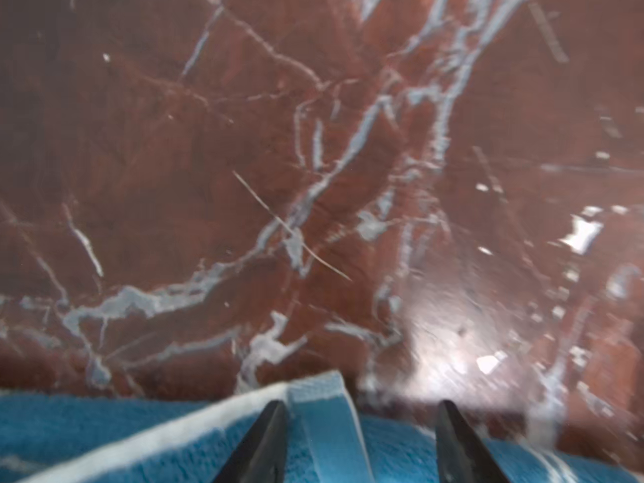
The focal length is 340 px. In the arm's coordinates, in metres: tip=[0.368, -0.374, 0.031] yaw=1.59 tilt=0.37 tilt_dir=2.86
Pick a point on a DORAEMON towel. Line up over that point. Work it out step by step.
DORAEMON towel: pixel (40, 450)
Going straight down, the gripper lands at: (355, 408)
Error right in the picture ≈ -0.087 m
Error up in the picture ≈ -0.004 m
Picture right, in the arm's axes = (cos(yaw), sin(yaw)) = (cos(1.59), sin(1.59)) = (-0.019, 1.000)
Picture up, in the arm's axes = (-sin(yaw), cos(yaw)) = (-1.000, -0.019)
Move = error right × picture right + error up × picture up = -0.087 × (-0.019, 1.000) + (-0.004) × (-1.000, -0.019) = (0.006, -0.087) m
New position = tip + move = (0.368, -0.374) + (0.006, -0.087) = (0.374, -0.461) m
Distance to move = √(0.006² + (-0.087)²) = 0.087 m
Lined up before the move (within 0.02 m)? 0.087 ≥ 0.02, so no
